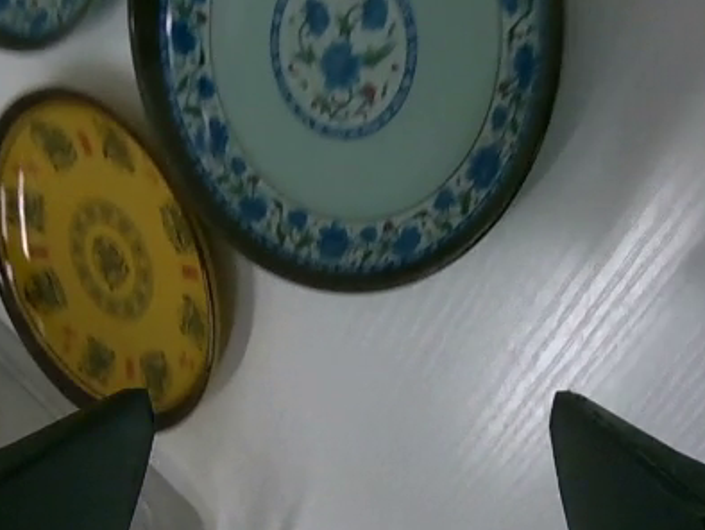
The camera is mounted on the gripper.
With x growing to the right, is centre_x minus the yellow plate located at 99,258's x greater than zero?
yes
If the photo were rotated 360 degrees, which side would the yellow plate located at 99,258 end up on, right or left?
left
